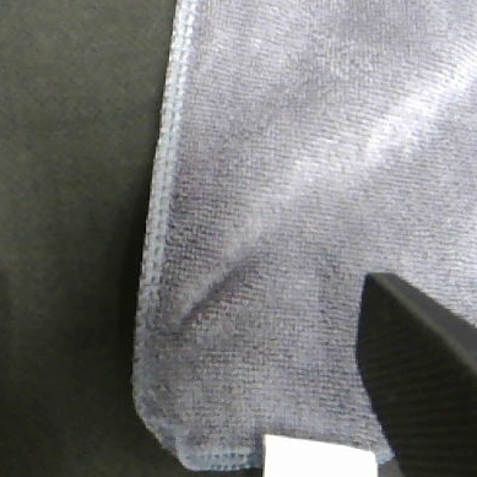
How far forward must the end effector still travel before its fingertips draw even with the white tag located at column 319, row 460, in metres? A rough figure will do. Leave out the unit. 0.01
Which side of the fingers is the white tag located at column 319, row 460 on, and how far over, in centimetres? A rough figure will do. 4 right
